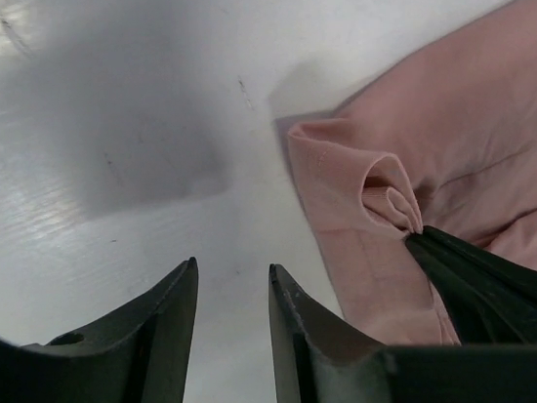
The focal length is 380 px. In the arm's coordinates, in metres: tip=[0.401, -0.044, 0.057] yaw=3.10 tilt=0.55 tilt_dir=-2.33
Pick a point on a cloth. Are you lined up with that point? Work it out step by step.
Cloth: at (447, 145)
Where the gripper would land: (201, 222)
Offset right in the image ≈ 0.138 m
Offset up in the image ≈ 0.028 m
Image right, in the arm's axes = (cos(yaw), sin(yaw)) = (cos(3.10), sin(3.10)) = (-0.999, 0.042)
Image up, in the arm's axes = (-sin(yaw), cos(yaw)) = (-0.042, -0.999)
Move = offset right × image right + offset up × image up = 0.138 × (-0.999, 0.042) + 0.028 × (-0.042, -0.999) = (-0.139, -0.022) m
New position = tip + move = (0.401, -0.044) + (-0.139, -0.022) = (0.262, -0.066) m
Distance to move = √((-0.139)² + (-0.022)²) = 0.141 m
Lined up (within 0.02 m)? 0.141 ≥ 0.02, so no
